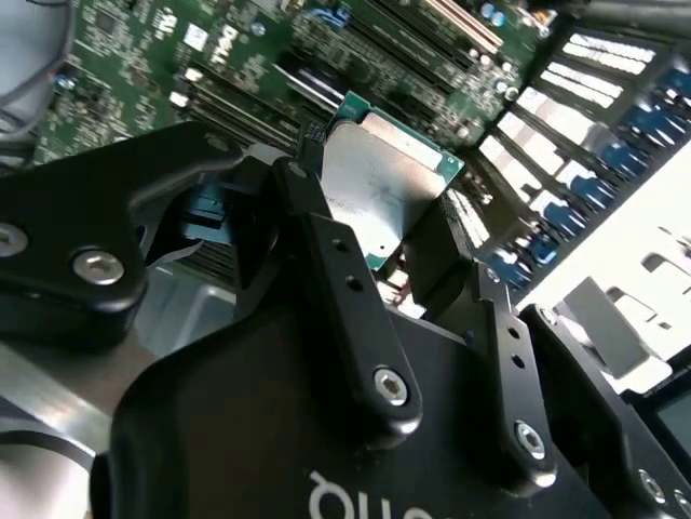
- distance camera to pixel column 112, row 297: 2.4 in
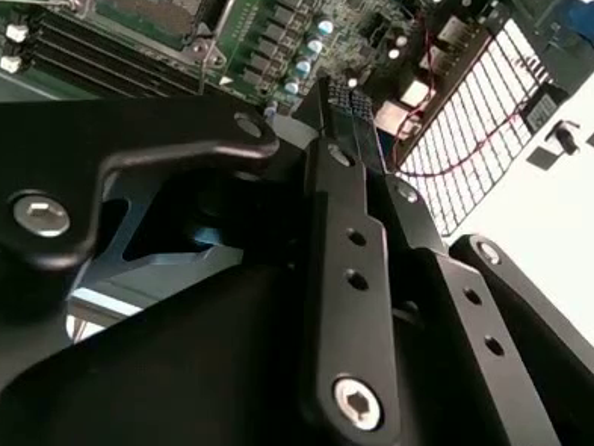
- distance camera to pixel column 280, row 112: 14.4 in
